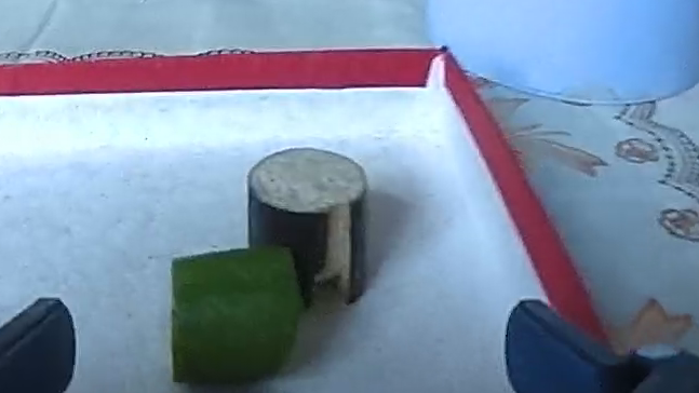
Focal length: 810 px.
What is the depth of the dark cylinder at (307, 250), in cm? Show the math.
Physical size ~ 4.5 cm
Edges: (307, 148), (307, 306)
Size in pixels = 306 - 148 = 158 px
Depth = focal length * physical size / size in pixels = 810 * 4.5 / 158 = 23.1 cm
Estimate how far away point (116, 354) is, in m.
0.213
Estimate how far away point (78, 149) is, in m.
0.300
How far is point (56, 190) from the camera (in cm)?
27.9
